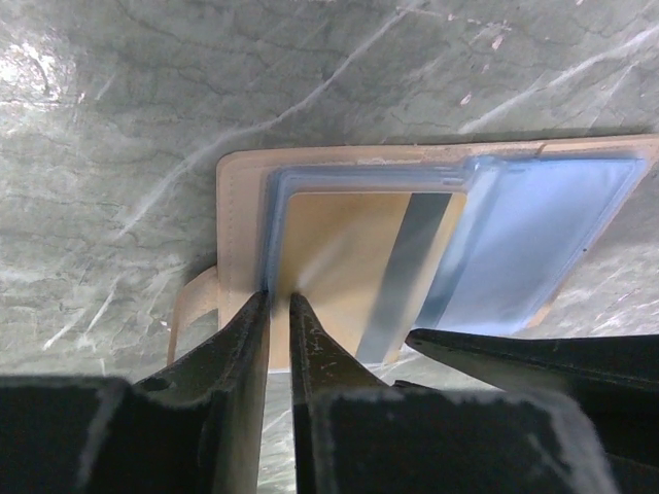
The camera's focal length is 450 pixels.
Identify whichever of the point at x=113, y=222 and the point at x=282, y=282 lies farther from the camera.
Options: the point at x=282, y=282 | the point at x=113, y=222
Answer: the point at x=282, y=282
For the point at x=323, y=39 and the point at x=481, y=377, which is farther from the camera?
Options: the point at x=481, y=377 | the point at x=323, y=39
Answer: the point at x=481, y=377
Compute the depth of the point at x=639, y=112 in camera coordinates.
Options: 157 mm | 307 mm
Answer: 157 mm
